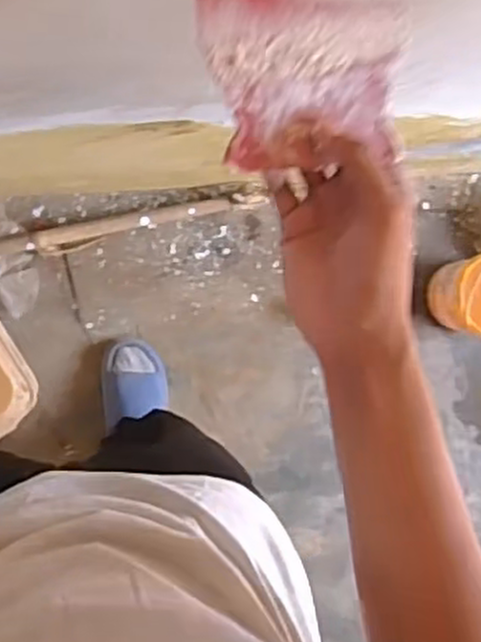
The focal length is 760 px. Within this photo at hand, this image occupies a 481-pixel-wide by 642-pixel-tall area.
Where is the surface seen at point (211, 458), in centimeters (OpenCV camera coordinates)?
(-3.1, 14.0, 81.8)

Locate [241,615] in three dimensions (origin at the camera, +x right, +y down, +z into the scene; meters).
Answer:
(-0.001, 0.161, 0.450)

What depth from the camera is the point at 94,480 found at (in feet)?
1.787

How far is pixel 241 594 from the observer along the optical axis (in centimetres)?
46.0

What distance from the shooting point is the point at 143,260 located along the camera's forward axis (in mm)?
1434

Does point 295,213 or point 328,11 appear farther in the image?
point 295,213

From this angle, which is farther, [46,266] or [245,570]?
[46,266]

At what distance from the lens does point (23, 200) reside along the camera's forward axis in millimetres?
1368

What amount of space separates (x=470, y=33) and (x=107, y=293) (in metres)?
0.863

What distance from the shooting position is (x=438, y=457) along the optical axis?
43.6cm

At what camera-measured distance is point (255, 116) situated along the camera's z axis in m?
0.403

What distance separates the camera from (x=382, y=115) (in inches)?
17.09

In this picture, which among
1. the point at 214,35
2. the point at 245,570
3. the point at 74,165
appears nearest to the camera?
the point at 214,35

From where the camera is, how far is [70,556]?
0.448 metres

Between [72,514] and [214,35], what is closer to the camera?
[214,35]

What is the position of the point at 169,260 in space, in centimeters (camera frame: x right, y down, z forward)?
(-13.5, -11.6, 144.2)

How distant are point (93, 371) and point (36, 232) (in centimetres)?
27.6

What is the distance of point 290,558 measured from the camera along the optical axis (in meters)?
0.568

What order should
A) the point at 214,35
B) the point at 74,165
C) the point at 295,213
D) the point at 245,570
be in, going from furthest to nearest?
the point at 74,165
the point at 245,570
the point at 295,213
the point at 214,35

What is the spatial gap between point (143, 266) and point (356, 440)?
103.7cm

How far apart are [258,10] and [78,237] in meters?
1.043

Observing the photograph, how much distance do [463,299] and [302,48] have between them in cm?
106.2

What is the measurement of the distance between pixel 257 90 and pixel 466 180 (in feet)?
3.938
